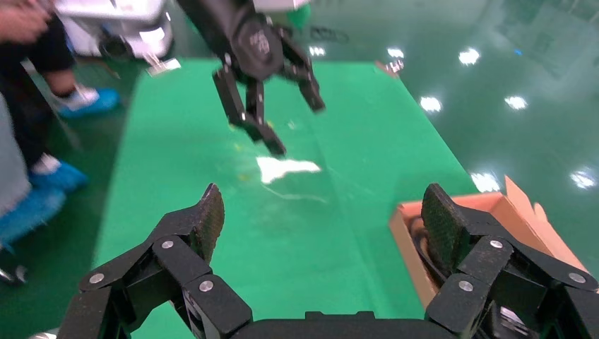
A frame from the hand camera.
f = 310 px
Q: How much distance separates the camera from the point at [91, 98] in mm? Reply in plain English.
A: The depth is 1519 mm.
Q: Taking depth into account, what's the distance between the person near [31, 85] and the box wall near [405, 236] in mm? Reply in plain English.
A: Roughly 1648 mm.
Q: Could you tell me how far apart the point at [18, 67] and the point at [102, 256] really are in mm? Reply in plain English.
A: It comes to 1282 mm.
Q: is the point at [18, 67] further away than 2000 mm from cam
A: Nope.
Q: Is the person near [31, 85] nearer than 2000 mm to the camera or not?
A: Yep.
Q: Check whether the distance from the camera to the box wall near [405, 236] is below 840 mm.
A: Yep.
